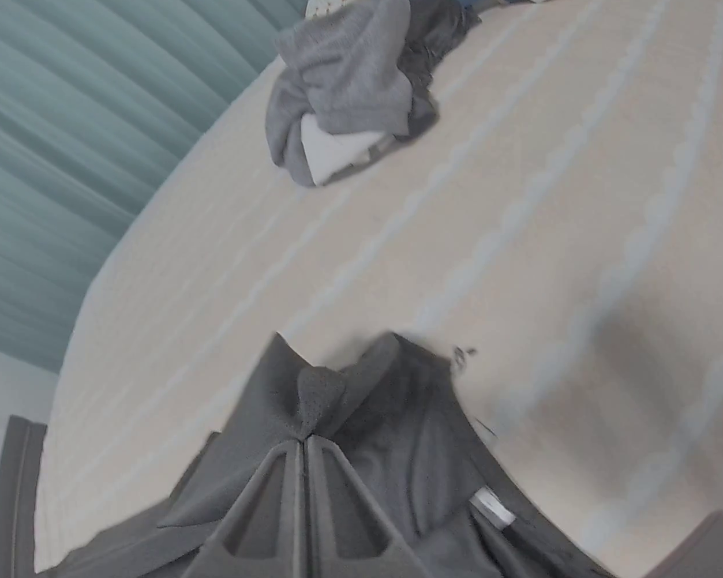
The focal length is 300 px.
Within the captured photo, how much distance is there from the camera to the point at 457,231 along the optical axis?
8.41 inches

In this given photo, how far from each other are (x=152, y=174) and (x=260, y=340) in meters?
1.448

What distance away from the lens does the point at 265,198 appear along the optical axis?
1.266ft

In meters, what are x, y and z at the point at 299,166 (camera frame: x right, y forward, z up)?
(-0.069, 0.328, 0.143)

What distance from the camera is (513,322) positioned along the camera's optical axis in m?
0.168

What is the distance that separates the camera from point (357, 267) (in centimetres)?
24.4

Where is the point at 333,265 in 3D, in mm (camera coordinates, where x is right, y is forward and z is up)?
(-24, 260, 21)

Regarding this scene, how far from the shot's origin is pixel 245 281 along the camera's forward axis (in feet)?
1.049

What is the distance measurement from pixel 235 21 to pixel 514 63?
1374 millimetres

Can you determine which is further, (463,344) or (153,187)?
(153,187)

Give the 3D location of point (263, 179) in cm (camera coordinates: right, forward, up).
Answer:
(-14.4, 42.2, 16.9)

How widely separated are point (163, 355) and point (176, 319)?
0.057 m

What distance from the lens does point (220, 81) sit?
43.10 inches

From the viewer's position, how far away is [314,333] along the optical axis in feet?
0.772

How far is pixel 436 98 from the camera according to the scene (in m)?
0.294

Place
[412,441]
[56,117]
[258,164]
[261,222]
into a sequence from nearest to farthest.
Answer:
1. [412,441]
2. [261,222]
3. [258,164]
4. [56,117]

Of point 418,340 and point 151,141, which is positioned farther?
point 151,141

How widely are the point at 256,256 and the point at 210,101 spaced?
4.202 feet

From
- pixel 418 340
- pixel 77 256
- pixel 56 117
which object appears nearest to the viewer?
pixel 418 340

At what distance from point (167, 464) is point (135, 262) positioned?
683 mm

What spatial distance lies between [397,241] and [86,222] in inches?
68.83

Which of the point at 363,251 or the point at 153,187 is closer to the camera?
the point at 363,251

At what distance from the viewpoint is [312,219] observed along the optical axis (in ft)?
1.002
